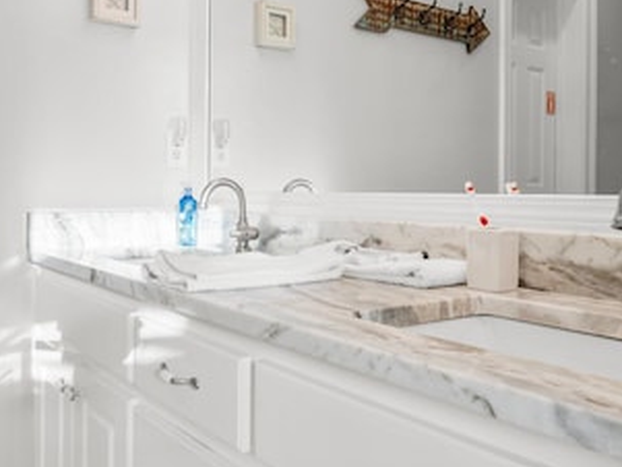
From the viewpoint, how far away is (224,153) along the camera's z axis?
6.58 ft

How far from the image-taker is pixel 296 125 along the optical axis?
1.85 meters

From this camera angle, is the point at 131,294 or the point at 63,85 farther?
the point at 63,85

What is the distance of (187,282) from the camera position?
1079 mm

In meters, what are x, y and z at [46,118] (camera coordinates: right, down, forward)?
(-0.75, -0.32, 1.70)

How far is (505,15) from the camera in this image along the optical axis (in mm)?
1369

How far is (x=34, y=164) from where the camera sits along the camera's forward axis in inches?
66.5

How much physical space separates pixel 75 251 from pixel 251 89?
28.4 inches

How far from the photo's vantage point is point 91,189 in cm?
180

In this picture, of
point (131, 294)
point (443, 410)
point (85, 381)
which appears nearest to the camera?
point (443, 410)

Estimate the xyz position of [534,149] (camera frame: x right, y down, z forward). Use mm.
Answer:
(425, -168, 1349)

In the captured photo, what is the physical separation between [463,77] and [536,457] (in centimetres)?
102

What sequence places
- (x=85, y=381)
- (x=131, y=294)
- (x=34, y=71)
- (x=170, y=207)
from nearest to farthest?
(x=131, y=294) < (x=85, y=381) < (x=34, y=71) < (x=170, y=207)

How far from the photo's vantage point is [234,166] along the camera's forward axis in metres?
2.01

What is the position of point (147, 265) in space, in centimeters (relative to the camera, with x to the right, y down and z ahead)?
(-32, 6, 123)

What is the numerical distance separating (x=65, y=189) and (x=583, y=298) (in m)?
1.31

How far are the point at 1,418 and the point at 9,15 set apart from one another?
1112 millimetres

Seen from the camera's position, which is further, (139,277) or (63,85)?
(63,85)

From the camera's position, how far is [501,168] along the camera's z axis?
4.59 feet

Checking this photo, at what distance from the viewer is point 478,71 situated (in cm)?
142

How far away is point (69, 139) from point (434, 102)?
1000mm

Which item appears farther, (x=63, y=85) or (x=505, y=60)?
(x=63, y=85)

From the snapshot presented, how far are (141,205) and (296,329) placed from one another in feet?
4.10
